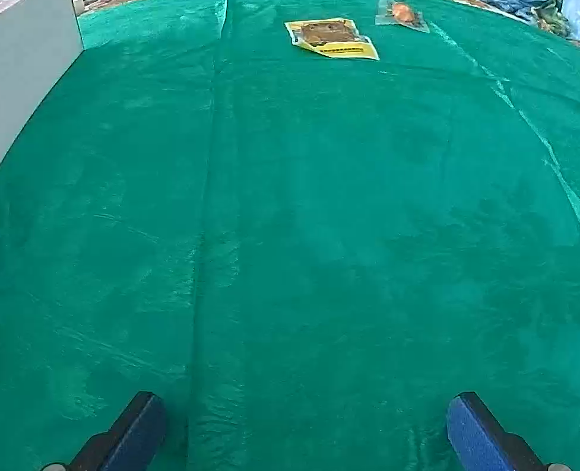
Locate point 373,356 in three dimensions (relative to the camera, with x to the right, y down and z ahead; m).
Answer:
(0.030, 0.043, 0.122)

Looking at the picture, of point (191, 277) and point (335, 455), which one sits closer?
point (335, 455)

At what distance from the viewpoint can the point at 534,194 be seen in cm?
18.3

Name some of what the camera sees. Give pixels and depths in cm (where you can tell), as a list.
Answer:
- yellow packet (332, 39): 30.7 cm
- small clear packet (400, 12)
- green cloth (299, 241): 15.4 cm

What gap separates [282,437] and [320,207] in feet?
0.33

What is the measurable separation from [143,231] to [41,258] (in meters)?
0.06

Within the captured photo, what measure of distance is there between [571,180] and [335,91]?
0.17 m

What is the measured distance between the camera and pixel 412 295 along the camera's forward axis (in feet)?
0.46

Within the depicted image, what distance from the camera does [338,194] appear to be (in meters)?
0.17

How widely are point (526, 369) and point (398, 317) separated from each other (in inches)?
2.34

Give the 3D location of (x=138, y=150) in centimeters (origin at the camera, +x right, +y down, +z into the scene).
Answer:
(-8.8, -5.1, 19.7)

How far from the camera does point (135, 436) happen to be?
0.08 metres

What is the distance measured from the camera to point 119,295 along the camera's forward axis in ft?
0.45

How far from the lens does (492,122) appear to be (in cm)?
23.0

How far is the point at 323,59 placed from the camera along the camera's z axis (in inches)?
10.85

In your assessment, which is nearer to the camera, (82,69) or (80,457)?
(80,457)

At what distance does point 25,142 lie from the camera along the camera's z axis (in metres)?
0.21

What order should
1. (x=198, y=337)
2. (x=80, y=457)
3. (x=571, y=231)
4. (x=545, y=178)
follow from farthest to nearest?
(x=545, y=178) > (x=571, y=231) > (x=198, y=337) > (x=80, y=457)
